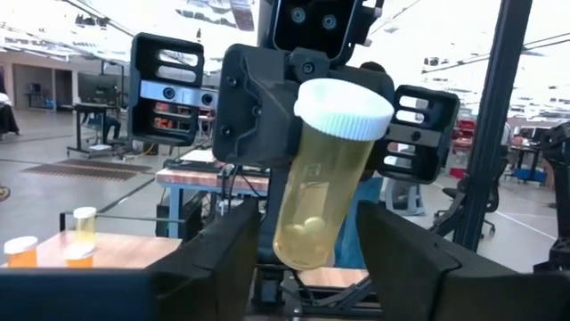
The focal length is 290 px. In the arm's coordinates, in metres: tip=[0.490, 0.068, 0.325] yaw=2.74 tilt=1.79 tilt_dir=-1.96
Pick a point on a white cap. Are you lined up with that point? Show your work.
White cap: pixel (339, 107)
Going straight down, the gripper lands at: (313, 213)
Error right in the picture ≈ 0.002 m
Error up in the picture ≈ -0.019 m (as if seen from straight overhead; perspective puts the point's pixel above the landing spot)
Picture right, in the arm's axes = (cos(yaw), sin(yaw)) = (cos(2.74), sin(2.74)) = (-0.920, 0.391)
Picture up, in the arm's axes = (-sin(yaw), cos(yaw)) = (-0.391, -0.920)
Move = error right * picture right + error up * picture up = 0.002 * (-0.920, 0.391) + (-0.019) * (-0.391, -0.920) = (0.006, 0.018) m
Target = tip + move = (0.490, 0.068) + (0.006, 0.018) = (0.496, 0.086) m
Distance to move = sqrt(0.006^2 + 0.018^2) = 0.019 m
Lined up (within 0.02 m)? 0.019 < 0.02, so yes
